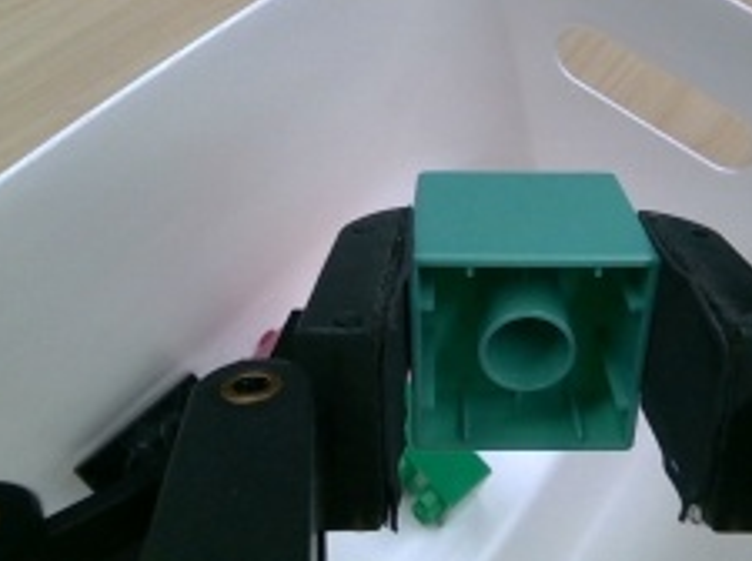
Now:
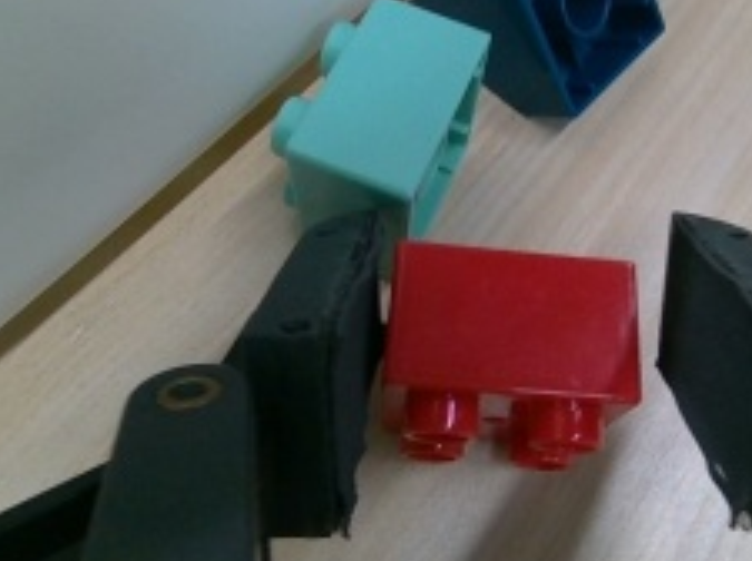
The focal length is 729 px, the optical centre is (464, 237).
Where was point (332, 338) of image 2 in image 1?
on the gripper
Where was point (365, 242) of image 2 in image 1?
on the gripper
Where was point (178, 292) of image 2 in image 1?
out of view
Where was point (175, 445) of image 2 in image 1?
on the gripper
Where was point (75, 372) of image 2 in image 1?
out of view
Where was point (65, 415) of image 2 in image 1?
out of view
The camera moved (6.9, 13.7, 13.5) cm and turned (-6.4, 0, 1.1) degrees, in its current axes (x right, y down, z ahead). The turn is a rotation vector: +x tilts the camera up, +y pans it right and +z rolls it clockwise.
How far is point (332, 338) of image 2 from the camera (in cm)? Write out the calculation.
Same point in image 1: it moves with the camera, so can't triangulate
Estimated depth ≈ 7.1 cm
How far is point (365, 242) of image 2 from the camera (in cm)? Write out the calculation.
Same point in image 1: it moves with the camera, so can't triangulate
Estimated depth ≈ 8.7 cm
